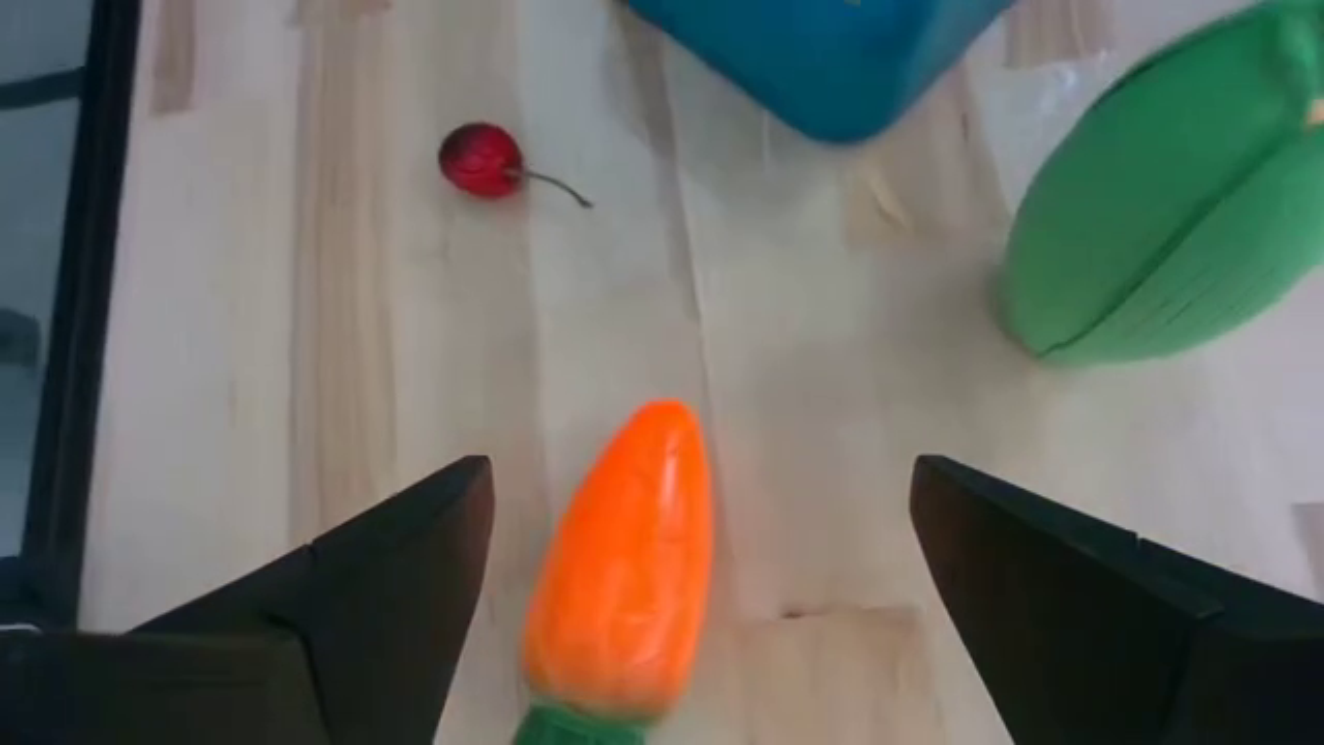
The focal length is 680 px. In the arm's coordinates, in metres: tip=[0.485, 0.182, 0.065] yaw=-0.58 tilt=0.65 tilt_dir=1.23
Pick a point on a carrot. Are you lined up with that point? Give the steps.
Carrot: pixel (632, 547)
Going straight down, the gripper lands at: (745, 510)
Error right in the picture ≈ -0.021 m
Error up in the picture ≈ -0.009 m
Picture right, in the arm's axes = (cos(yaw), sin(yaw)) = (cos(-0.58), sin(-0.58)) = (0.836, -0.548)
Picture up, in the arm's axes = (-sin(yaw), cos(yaw)) = (0.548, 0.836)
Move = error right · picture right + error up · picture up = -0.021 · (0.836, -0.548) + (-0.009) · (0.548, 0.836) = (-0.022, 0.004) m
Goal = tip + move = (0.485, 0.182) + (-0.022, 0.004) = (0.463, 0.186) m
Distance to move = √((-0.022)² + 0.004²) = 0.022 m
Lined up (within 0.02 m)? 0.022 ≥ 0.02, so no
